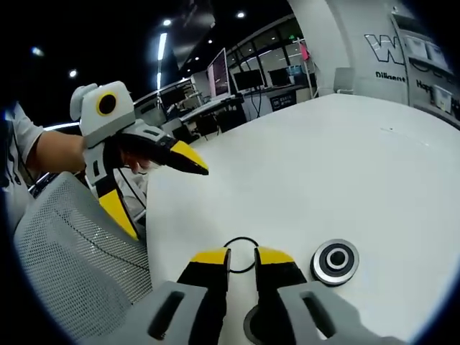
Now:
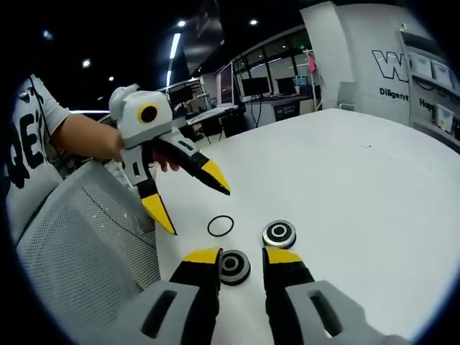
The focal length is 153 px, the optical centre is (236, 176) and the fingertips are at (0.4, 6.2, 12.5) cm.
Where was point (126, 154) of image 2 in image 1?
[88, 154]
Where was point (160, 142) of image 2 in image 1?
[125, 136]
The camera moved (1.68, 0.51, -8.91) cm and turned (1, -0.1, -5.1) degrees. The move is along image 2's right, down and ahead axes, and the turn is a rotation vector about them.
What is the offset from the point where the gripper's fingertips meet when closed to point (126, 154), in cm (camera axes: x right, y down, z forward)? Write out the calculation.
In image 1: (88, 154)
Lens distortion: too large to triangulate
Depth ≈ 16.1 cm
Right of the camera ≈ -14.3 cm
Down from the camera ≈ -3.0 cm
From the fingertips = (right, down, depth) - fingertips = (-14.3, -3.0, 16.1) - (0.4, 6.2, 12.5) = (-14.7, -9.2, 3.6) cm
Between the fingers? no
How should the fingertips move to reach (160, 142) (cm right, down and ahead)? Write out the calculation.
In image 1: (125, 136)
Lens distortion: too large to triangulate
Depth ≈ 19.3 cm
Right of the camera ≈ -10.7 cm
Down from the camera ≈ -4.8 cm
From the fingertips = (right, down, depth) - fingertips = (-10.7, -4.8, 19.3) - (0.4, 6.2, 12.5) = (-11.1, -11.0, 6.8) cm
Between the fingers? no
